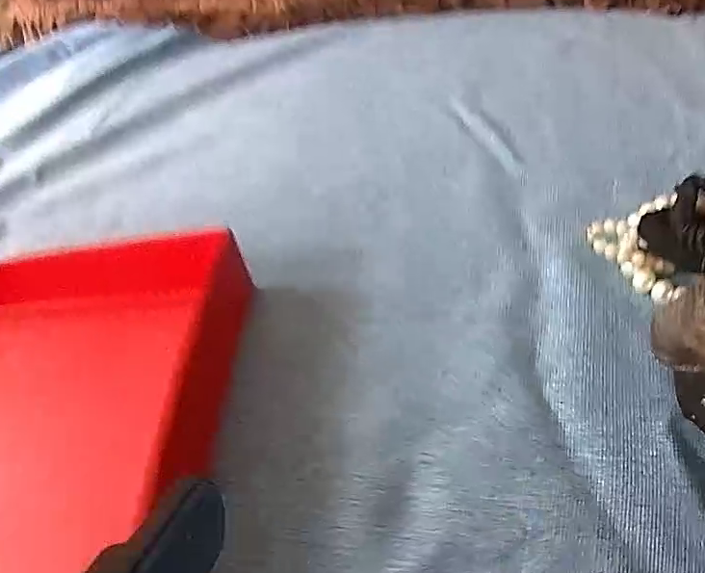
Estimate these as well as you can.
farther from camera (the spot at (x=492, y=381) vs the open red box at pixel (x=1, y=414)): the open red box at pixel (x=1, y=414)
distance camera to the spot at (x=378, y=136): 0.327 meters
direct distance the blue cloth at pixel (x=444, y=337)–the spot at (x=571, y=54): 0.247 meters
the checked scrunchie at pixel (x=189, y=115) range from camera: not in frame
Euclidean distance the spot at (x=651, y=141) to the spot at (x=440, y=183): 0.115 meters
